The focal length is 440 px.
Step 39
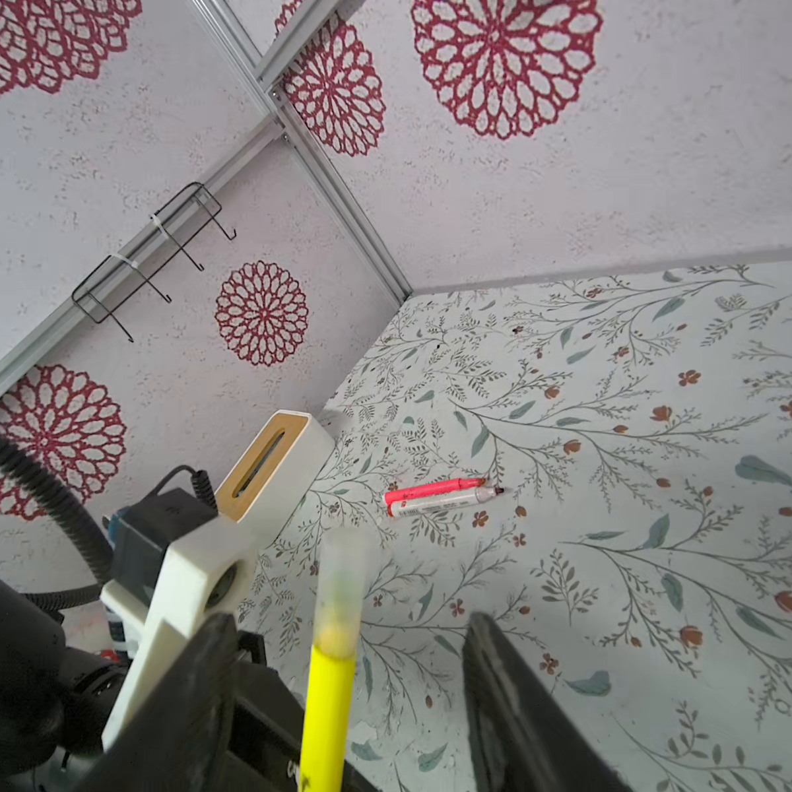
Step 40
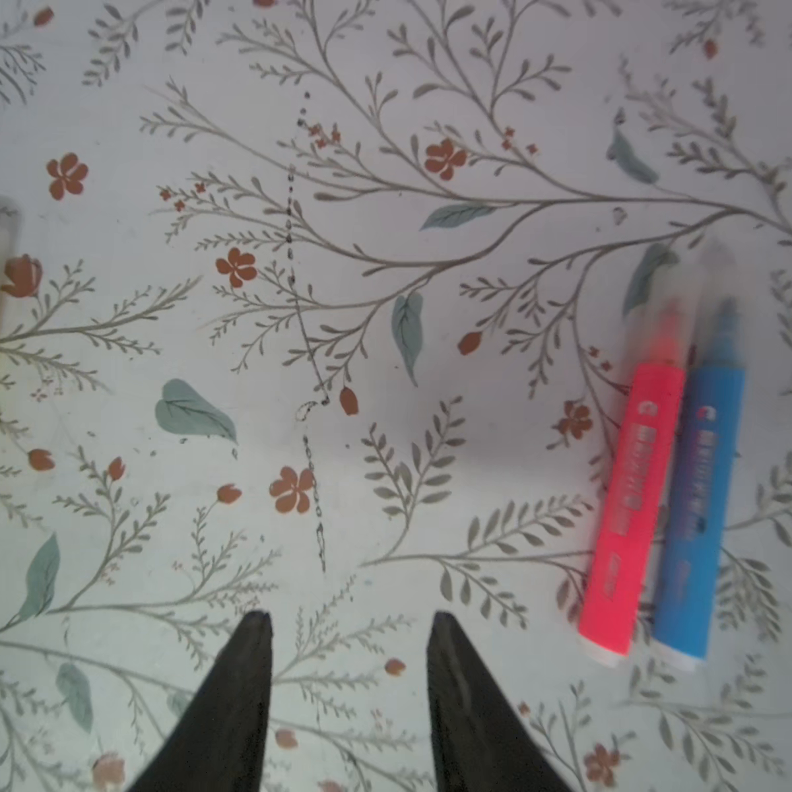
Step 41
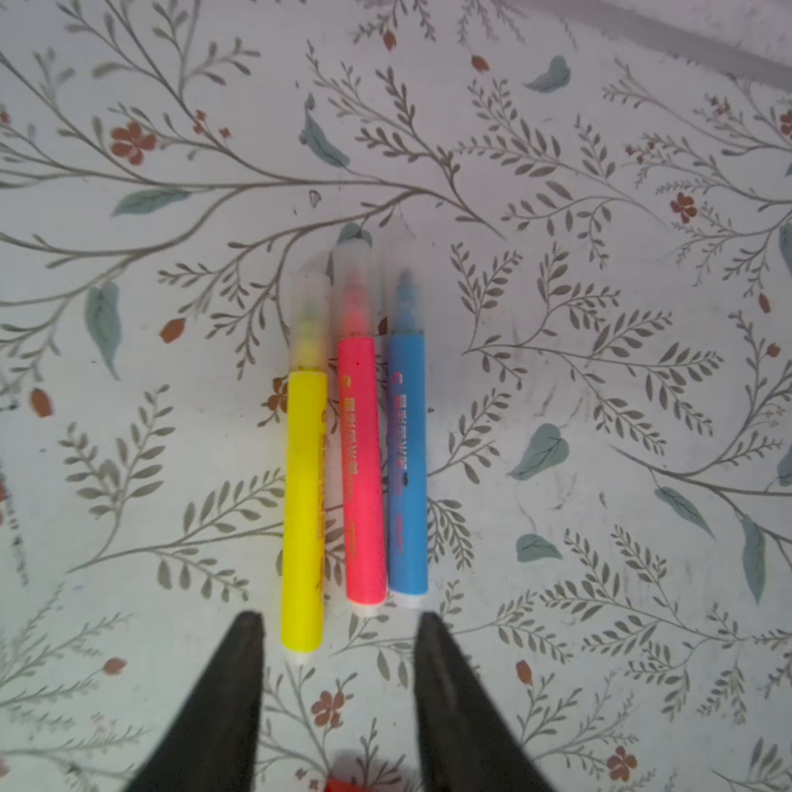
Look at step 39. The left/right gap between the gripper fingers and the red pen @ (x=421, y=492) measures 8.0cm right.
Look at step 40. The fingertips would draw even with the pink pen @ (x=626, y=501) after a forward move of 5.5cm.
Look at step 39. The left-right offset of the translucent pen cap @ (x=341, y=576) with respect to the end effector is 0.1cm left.
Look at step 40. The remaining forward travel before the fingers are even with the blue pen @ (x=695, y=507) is 5.4cm.
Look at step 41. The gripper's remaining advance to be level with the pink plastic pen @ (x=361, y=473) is 7.1cm.
